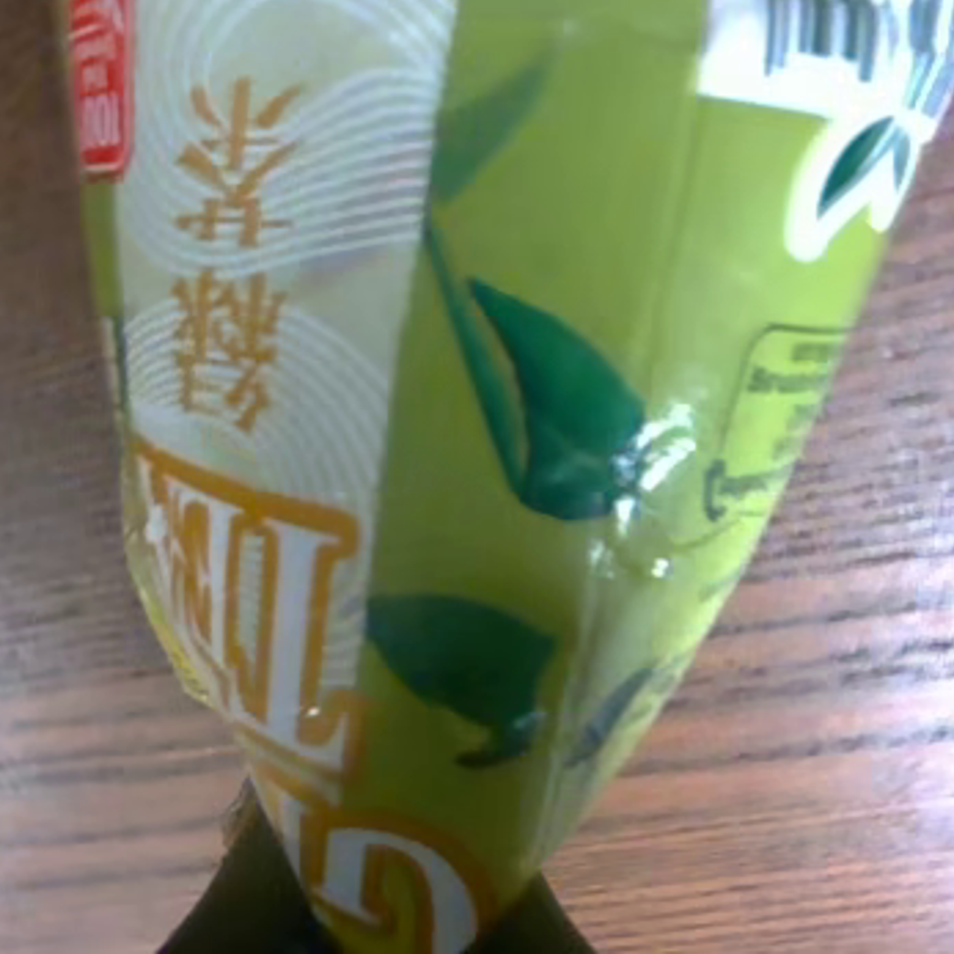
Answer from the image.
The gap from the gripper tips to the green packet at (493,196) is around 6.5 cm.
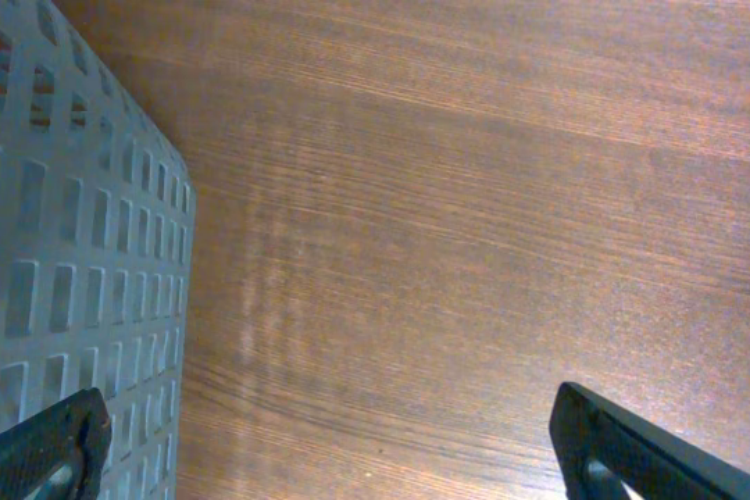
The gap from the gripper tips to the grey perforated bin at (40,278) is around 13.1 cm.
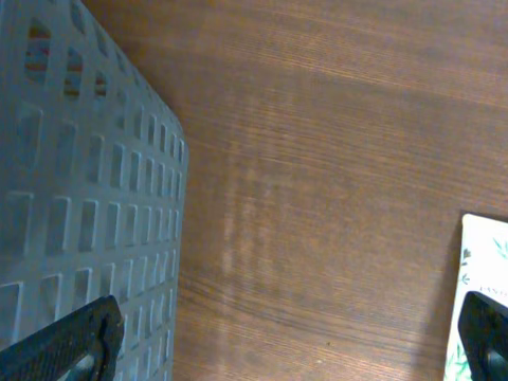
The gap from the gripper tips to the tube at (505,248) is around 31.4 cm.
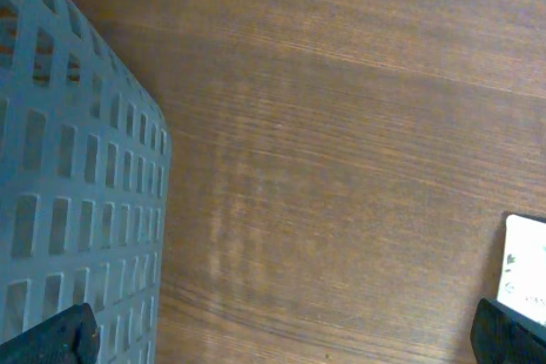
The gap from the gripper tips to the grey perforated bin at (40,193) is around 13.2 cm.
